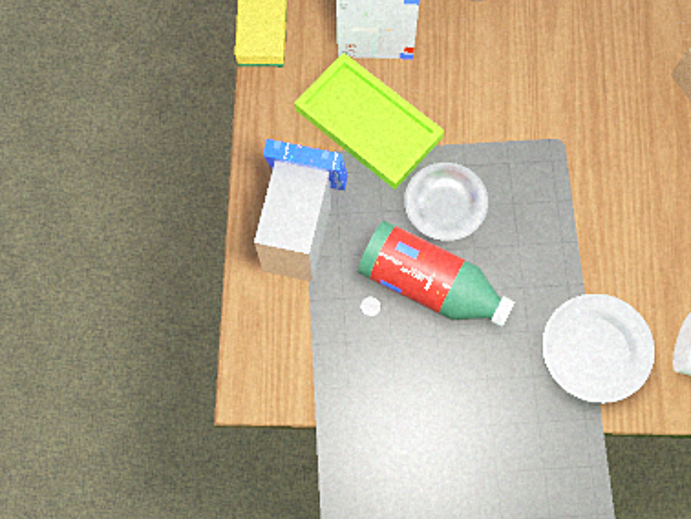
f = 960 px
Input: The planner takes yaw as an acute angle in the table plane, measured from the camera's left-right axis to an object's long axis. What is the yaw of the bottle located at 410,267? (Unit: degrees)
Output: 28
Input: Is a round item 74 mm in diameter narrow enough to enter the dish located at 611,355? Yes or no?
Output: yes
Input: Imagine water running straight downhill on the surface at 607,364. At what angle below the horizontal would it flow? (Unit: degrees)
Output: 0
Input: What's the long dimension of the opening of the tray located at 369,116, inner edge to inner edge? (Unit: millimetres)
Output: 136
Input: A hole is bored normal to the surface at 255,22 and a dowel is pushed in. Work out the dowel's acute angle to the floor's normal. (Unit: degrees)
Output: 0
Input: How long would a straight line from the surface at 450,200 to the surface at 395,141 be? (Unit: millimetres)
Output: 94
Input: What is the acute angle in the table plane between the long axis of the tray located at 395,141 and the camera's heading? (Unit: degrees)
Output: 47
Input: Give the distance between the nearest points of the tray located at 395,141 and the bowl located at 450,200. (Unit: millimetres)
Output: 10
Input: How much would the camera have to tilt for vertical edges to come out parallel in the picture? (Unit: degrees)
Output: 72
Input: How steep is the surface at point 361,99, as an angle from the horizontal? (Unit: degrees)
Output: 0
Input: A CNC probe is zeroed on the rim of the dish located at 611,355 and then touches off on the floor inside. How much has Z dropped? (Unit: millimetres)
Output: 34
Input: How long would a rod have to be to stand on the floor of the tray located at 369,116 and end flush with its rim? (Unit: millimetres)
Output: 10
